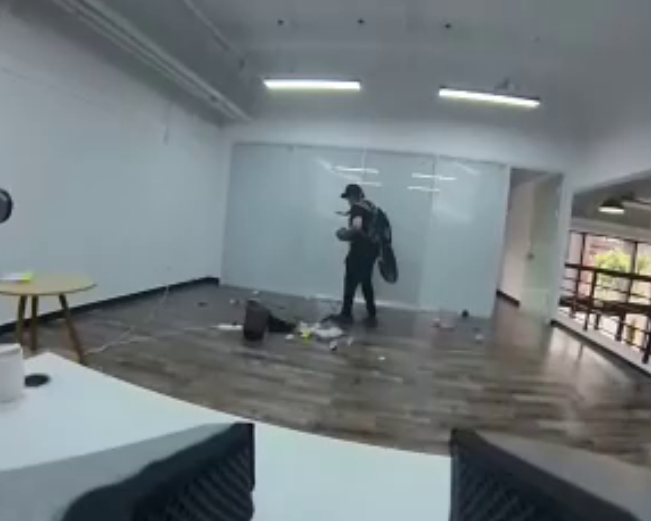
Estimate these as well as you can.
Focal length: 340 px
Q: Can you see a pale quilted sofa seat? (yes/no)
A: No.
